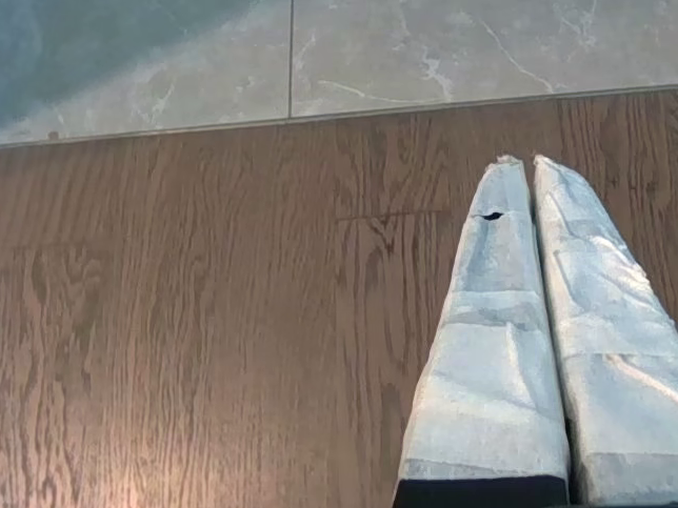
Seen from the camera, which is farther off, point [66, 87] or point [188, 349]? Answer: point [66, 87]
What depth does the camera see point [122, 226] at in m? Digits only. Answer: 0.82
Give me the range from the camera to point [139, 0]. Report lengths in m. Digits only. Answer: 0.92
